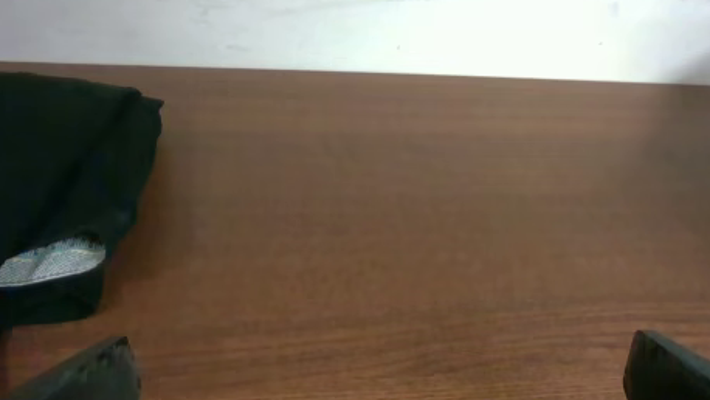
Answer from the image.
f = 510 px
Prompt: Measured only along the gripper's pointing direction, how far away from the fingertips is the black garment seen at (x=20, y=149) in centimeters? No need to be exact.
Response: Roughly 22 centimetres

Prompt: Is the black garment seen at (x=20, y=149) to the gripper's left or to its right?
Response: Left

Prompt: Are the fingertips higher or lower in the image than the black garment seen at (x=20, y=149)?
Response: Lower

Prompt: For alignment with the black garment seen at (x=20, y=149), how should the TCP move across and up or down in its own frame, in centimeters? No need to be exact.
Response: 23 centimetres left, then 5 centimetres down

